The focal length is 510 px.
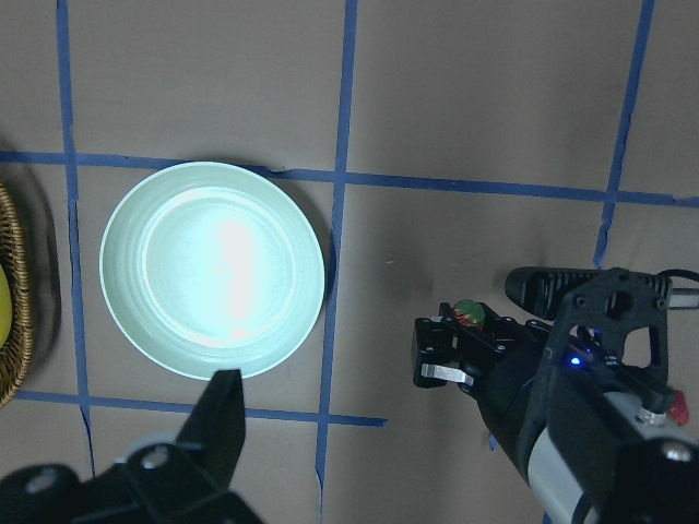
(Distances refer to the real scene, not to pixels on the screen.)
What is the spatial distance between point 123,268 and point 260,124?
175mm

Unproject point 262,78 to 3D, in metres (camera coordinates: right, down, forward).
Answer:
(-0.080, -0.153, 0.428)

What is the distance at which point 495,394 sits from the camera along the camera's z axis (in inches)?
11.75

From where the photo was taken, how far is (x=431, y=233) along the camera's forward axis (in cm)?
45.6

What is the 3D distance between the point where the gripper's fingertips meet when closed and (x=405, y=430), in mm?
370

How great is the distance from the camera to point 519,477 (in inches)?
20.31

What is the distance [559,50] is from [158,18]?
13.02 inches

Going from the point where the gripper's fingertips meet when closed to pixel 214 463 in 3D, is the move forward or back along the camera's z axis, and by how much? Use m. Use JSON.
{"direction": "back", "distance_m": 0.044}

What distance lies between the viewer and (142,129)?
0.44 metres

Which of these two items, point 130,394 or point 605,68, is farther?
point 130,394

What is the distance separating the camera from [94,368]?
1.619 feet

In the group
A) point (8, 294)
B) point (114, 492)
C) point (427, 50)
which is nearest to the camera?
point (114, 492)

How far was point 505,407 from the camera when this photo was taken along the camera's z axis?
0.941ft

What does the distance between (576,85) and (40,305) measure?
1.702ft

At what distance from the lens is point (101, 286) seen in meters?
0.47

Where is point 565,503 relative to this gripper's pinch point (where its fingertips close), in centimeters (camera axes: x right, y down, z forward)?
(8.0, 6.9, 6.6)

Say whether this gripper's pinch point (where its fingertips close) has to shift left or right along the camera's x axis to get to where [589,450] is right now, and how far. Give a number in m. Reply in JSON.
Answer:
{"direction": "right", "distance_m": 0.043}

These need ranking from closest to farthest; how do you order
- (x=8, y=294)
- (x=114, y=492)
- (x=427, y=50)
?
1. (x=114, y=492)
2. (x=427, y=50)
3. (x=8, y=294)

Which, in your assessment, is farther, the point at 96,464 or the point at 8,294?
the point at 96,464

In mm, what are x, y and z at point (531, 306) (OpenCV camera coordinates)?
(99, 27, 293)

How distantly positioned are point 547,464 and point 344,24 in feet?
1.16

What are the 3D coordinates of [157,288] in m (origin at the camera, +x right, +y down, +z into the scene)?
(-0.183, 0.026, 0.464)

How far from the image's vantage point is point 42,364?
1.619 ft

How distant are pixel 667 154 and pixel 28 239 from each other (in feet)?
1.88

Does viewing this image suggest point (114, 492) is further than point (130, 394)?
No

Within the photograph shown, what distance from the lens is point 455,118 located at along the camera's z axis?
1.420 feet

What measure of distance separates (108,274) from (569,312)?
0.37 m
